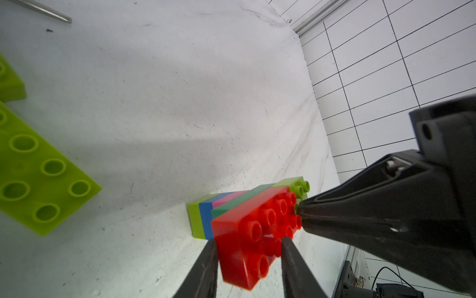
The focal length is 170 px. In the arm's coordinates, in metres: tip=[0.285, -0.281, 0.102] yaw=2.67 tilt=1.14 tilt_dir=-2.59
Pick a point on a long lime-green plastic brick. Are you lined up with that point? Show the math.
Long lime-green plastic brick: at (192, 206)
Going straight down, the gripper lands at: (246, 244)
Offset right in the picture ≈ 0.009 m, ignoring height (the point only appears left of the landing spot because of the viewpoint)
Offset up in the picture ≈ 0.026 m
Picture right, in the arm's axes = (cos(yaw), sin(yaw)) = (cos(2.67), sin(2.67)) = (-0.891, 0.454)
Picture up, in the arm's axes = (-sin(yaw), cos(yaw)) = (-0.454, -0.891)
Move = offset right × picture right + offset up × picture up = 0.009 × (-0.891, 0.454) + 0.026 × (-0.454, -0.891) = (-0.020, -0.019) m
Goal = tip + move = (0.285, -0.281) + (-0.020, -0.019) = (0.265, -0.300) m
Length of the move = √((-0.020)² + (-0.019)²) = 0.028 m
Lined up (within 0.02 m)? 0.028 ≥ 0.02, so no
